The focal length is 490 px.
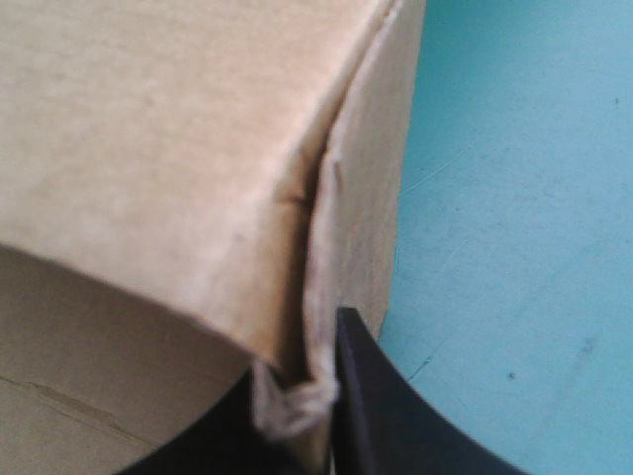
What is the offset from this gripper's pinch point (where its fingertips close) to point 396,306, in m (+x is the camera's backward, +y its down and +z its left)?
(-0.119, 0.013, -0.039)

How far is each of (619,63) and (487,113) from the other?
80mm

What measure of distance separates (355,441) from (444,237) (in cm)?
19.6

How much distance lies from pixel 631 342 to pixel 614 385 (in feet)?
0.07

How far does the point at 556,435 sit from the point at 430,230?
0.11 meters

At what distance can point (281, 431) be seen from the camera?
0.226ft

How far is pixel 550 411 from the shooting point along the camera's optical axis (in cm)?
21.2

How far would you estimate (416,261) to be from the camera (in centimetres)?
25.0

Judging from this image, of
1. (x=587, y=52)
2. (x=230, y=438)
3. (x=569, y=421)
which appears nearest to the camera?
(x=230, y=438)

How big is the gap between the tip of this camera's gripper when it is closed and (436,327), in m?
0.13

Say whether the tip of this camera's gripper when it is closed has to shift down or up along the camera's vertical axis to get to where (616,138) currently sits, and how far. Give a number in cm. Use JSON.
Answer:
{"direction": "up", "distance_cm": 7.3}

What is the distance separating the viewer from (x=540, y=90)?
282 millimetres

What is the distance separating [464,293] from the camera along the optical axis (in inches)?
9.43

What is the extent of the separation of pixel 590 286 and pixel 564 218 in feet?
0.12

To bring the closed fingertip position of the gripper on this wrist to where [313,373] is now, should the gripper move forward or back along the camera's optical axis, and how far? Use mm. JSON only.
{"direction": "back", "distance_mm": 35}

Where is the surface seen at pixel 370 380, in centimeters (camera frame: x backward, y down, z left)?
(-8.5, 2.9, -1.0)

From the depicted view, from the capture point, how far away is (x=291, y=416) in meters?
0.07

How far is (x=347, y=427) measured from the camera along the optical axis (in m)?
0.08

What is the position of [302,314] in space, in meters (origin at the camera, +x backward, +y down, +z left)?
(-0.090, 0.018, 0.002)

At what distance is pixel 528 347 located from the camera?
225 millimetres

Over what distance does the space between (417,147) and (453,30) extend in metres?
0.09

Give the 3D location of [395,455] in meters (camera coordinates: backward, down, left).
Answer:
(-0.063, 0.031, -0.010)

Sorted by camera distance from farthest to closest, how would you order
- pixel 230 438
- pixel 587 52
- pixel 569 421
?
pixel 587 52 → pixel 569 421 → pixel 230 438

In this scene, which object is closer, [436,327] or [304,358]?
[304,358]

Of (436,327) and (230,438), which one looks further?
(436,327)

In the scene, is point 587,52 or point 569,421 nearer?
point 569,421

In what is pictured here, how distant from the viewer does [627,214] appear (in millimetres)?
244
